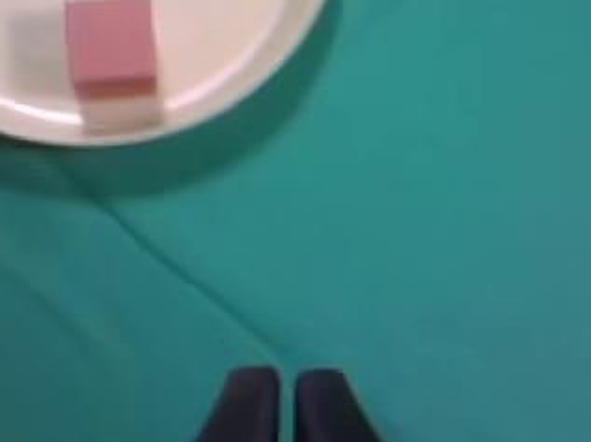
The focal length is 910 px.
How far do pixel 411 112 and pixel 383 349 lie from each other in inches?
3.72

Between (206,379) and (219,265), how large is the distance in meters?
0.042

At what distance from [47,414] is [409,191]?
0.159m

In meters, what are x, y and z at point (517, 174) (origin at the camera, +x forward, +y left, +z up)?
(0.369, -0.089, 0.019)

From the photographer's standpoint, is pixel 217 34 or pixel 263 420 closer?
pixel 263 420

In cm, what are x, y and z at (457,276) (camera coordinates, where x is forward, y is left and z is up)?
(36.1, -6.4, -2.2)

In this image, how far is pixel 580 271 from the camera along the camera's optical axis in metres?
0.368

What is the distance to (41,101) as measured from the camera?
0.344m

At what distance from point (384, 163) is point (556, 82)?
8.0 centimetres

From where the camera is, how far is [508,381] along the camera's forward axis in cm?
35.9

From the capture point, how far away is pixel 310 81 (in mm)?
364

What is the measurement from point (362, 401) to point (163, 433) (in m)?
0.075

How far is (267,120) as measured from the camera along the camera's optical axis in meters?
0.359

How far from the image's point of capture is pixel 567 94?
375mm

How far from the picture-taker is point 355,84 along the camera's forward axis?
1.200ft

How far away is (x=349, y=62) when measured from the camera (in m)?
0.367

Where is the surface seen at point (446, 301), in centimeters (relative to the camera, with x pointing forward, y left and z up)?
(35.9, -5.9, -3.1)

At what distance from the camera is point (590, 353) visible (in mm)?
365

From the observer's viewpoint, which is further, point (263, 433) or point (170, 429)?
point (170, 429)

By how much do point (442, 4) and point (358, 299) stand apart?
12.7 centimetres

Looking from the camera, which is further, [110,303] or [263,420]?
[110,303]
